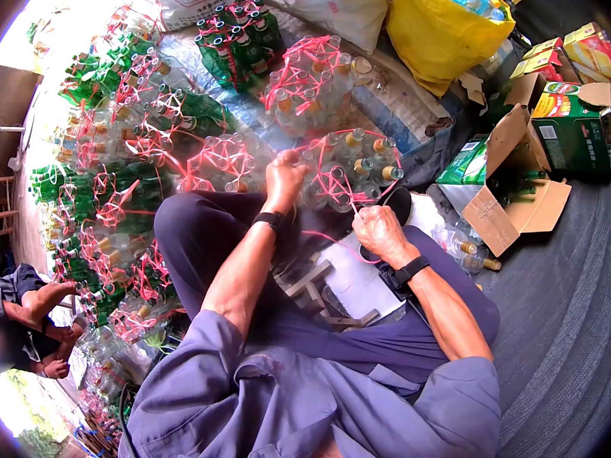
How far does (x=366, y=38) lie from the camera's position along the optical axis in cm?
58.2

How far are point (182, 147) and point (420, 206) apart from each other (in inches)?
30.19

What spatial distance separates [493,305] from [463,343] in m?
0.132

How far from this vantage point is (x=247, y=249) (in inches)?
14.64

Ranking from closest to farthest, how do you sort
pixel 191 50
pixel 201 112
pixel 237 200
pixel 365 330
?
pixel 365 330 → pixel 237 200 → pixel 201 112 → pixel 191 50

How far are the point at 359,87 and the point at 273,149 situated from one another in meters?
0.367

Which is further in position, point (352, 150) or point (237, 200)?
point (352, 150)

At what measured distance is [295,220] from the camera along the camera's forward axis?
73.6 cm

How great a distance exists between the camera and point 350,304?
784mm

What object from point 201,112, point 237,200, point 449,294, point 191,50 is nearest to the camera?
point 449,294

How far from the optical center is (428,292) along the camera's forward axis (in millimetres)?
317

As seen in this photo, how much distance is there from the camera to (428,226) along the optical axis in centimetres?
72.3

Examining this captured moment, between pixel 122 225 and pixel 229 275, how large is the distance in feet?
1.932

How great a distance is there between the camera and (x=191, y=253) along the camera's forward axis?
1.052 feet

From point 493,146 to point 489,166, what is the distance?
0.048 m

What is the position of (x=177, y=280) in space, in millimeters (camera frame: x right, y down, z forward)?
(-205, 82, 332)

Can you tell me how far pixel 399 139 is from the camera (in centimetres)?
71.1

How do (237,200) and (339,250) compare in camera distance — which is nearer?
(237,200)

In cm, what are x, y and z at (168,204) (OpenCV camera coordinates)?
(-21.2, -3.9, 32.1)

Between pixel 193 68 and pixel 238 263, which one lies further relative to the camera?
pixel 193 68

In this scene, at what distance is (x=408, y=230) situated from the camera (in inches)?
26.61

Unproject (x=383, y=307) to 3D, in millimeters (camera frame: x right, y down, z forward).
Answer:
(278, 279, 774)

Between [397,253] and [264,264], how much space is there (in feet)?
0.718
